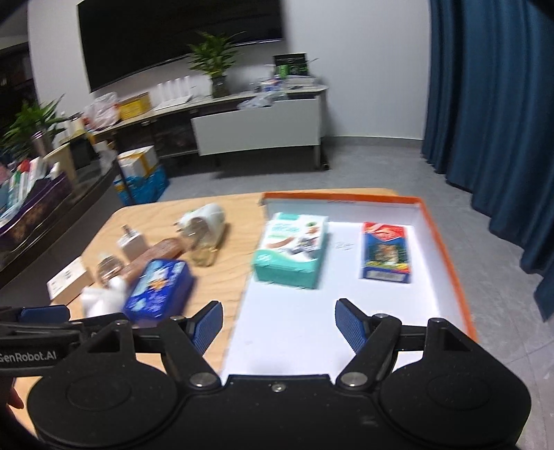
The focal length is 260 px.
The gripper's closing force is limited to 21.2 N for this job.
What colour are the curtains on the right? Dark blue
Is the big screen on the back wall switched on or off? The screen is dark and looks switched off.
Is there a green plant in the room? Yes, there are green plants in the background.
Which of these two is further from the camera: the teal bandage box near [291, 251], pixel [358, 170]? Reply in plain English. Pixel [358, 170], by depth.
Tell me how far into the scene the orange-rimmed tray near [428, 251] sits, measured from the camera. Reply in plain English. 0.9ft from the camera.
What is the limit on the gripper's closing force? 21.2 N
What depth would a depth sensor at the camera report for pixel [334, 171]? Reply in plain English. Looks like 4.4ft.
